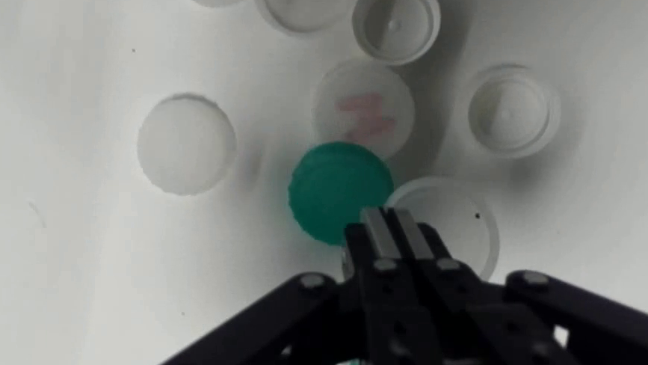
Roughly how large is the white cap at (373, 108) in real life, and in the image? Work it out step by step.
True span: about 3.9 cm
Edges: (316, 93), (414, 120)
Apparent span = sqrt((414 - 316)^2 + (120 - 93)^2) = 102 px
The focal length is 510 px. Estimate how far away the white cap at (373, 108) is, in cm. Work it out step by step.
Depth = focal length * true span / apparent span = 510 * 3.9 / 102 = 19.5 cm
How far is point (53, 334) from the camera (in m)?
0.237
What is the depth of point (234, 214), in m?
0.217
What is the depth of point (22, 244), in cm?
23.4
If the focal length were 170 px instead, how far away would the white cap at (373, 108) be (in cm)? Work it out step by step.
Depth = focal length * true span / apparent span = 170 * 3.9 / 102 = 6.5 cm
